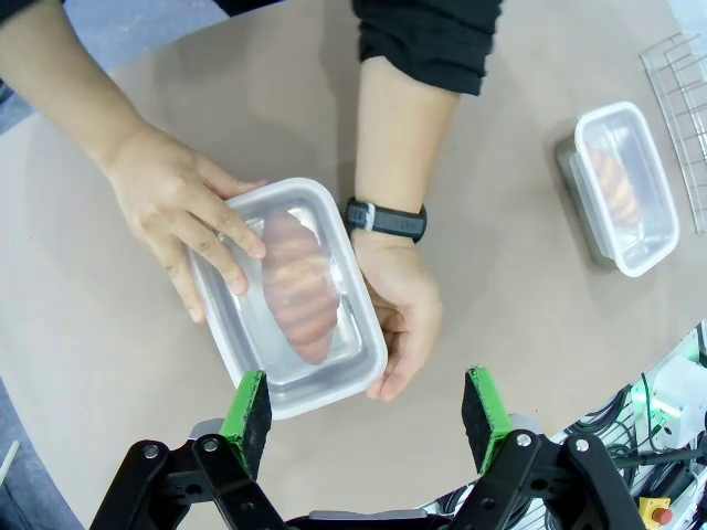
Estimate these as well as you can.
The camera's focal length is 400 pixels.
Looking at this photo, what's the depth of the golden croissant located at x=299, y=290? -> 345 millimeters.
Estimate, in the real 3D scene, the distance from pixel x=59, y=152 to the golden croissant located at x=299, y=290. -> 312 millimeters.
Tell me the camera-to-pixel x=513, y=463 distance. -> 81 millimeters.
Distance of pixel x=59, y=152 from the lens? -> 342 millimeters.
